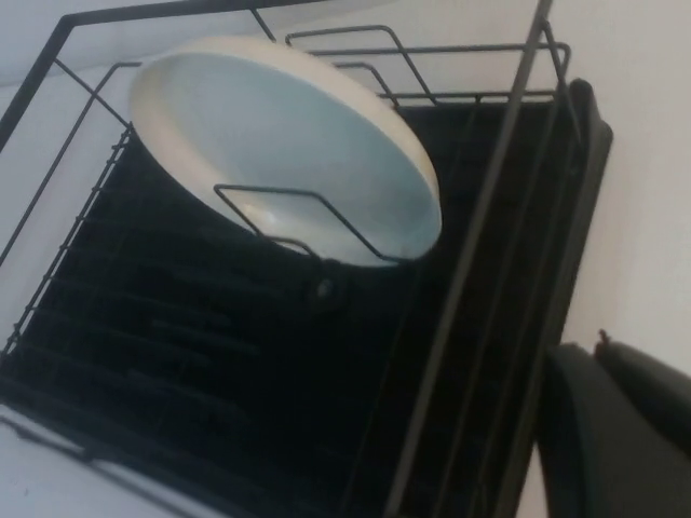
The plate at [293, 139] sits 36.5 cm from the camera.
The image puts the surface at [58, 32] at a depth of 60.9 cm.
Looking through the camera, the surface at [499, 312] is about 36.7 cm away.
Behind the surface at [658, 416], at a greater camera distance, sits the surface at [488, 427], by 25.2 cm.
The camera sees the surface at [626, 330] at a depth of 36.1 cm.
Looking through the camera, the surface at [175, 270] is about 52.0 cm away.
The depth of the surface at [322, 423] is 39.7 cm.
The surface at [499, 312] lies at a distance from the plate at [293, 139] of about 15.1 cm.
